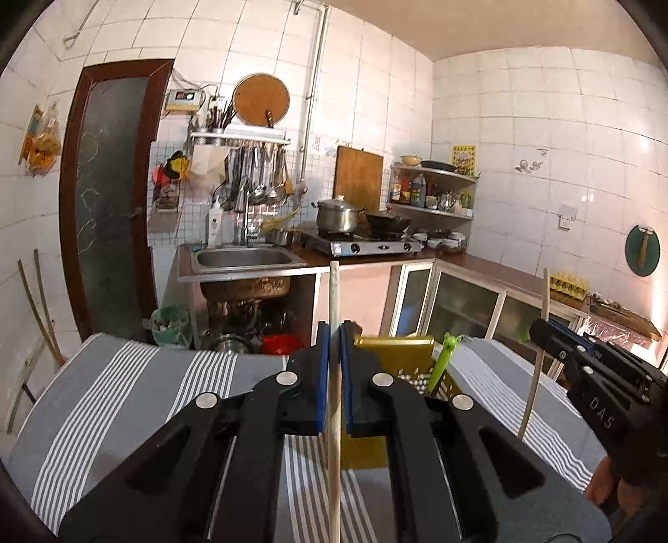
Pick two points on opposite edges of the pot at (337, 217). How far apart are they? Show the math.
Actual size ~ 27.8 cm
Edge pixels: (316, 221), (363, 209)
Size in the image = sqrt((363 - 316)**2 + (221 - 209)**2) = 49 px
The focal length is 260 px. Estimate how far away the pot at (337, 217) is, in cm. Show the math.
Distance = focal length * actual size / size in the image = 260 * 27.8 / 49 = 147.5 cm
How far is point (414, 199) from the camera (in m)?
1.990
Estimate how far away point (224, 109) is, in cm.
118.9
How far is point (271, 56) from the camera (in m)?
1.220
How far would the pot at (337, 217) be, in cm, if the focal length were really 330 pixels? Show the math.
Distance = focal length * actual size / size in the image = 330 * 27.8 / 49 = 187.2 cm
